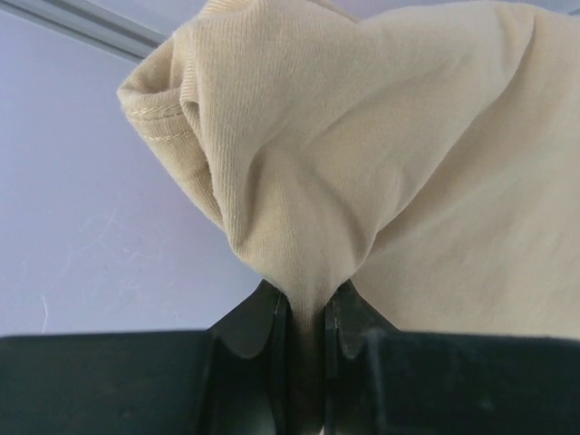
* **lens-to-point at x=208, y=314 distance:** 0.501 m.
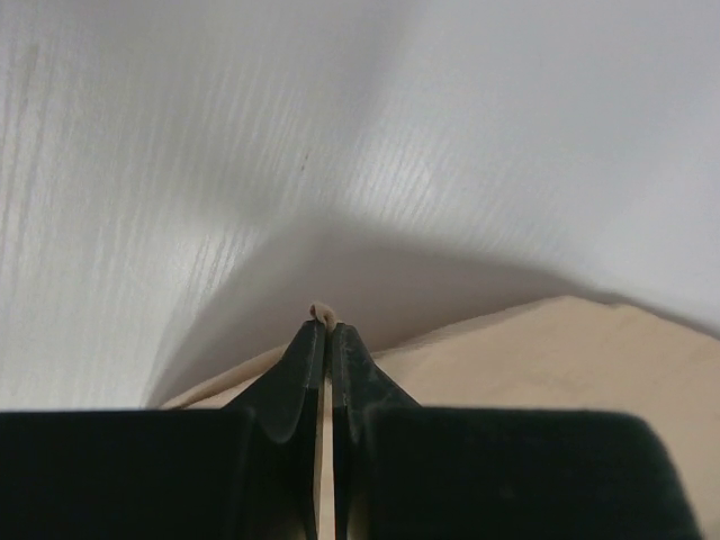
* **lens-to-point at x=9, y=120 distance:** 0.141 m.
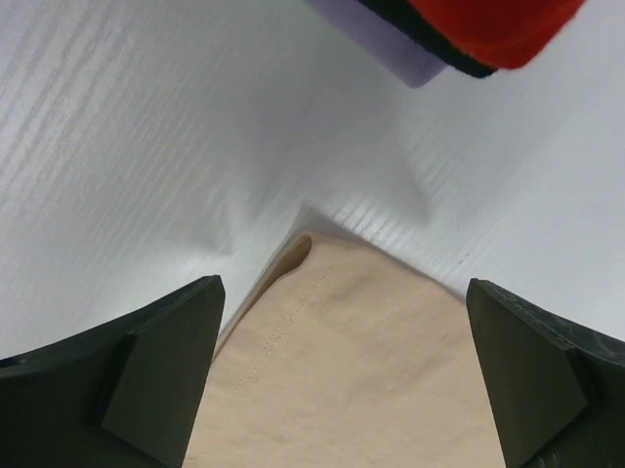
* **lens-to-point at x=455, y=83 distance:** 0.141 m.
